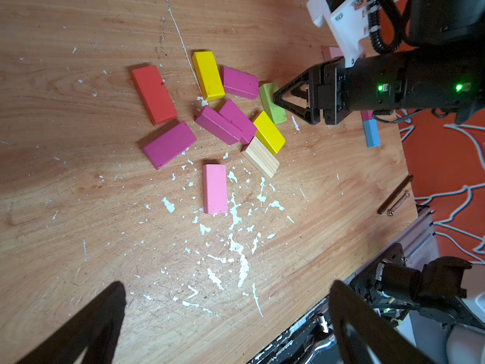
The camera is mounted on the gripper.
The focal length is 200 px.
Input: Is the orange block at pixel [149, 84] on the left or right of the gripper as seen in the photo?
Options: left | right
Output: left
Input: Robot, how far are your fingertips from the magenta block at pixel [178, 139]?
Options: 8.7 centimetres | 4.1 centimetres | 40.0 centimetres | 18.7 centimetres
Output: 18.7 centimetres
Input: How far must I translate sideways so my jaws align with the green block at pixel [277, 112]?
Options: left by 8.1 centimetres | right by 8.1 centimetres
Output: right by 8.1 centimetres
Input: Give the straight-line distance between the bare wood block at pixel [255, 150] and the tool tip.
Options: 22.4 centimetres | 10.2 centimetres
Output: 22.4 centimetres
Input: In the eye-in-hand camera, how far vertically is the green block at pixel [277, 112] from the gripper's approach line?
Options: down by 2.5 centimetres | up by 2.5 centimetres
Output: up by 2.5 centimetres
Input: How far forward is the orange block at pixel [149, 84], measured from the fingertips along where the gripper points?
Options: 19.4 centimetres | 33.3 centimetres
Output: 19.4 centimetres
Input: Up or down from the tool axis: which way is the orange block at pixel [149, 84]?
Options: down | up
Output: up
